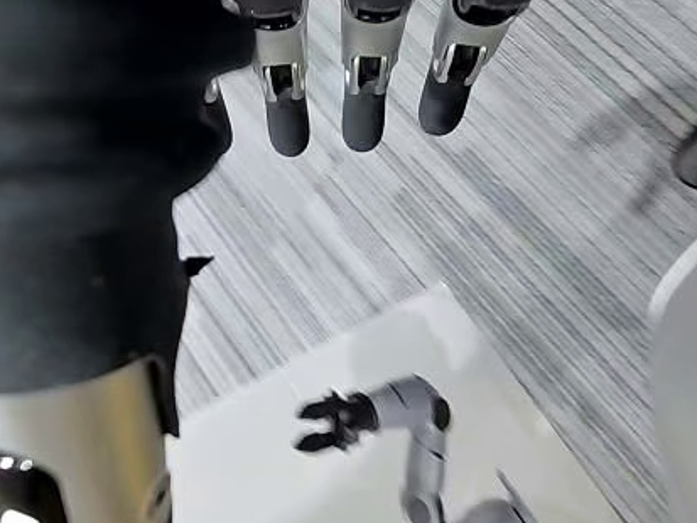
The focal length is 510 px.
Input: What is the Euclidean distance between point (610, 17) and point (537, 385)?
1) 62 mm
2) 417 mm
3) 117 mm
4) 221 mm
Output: 2
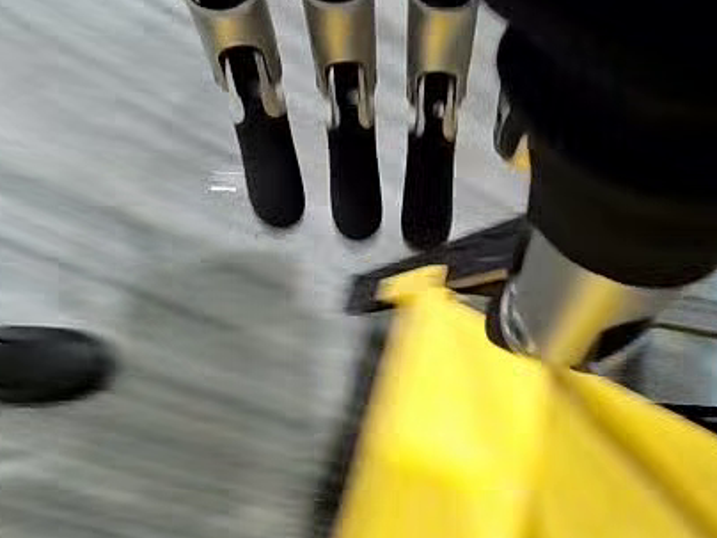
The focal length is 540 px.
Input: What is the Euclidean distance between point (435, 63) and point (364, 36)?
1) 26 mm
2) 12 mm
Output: 1
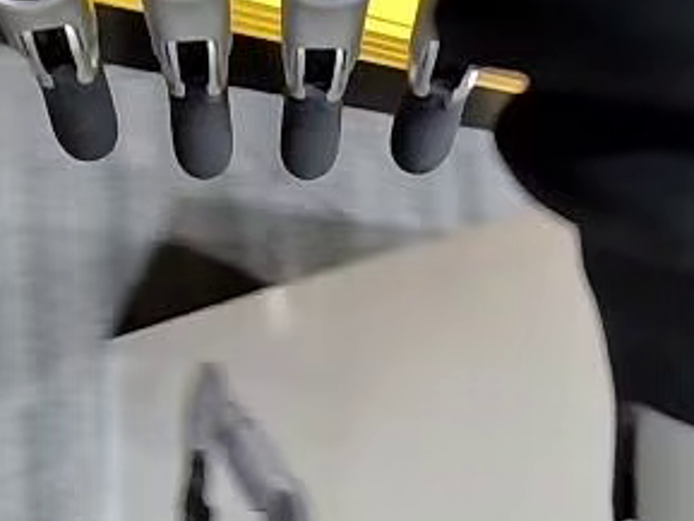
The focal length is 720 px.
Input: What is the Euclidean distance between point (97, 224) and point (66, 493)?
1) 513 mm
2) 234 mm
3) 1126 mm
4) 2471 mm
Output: 2
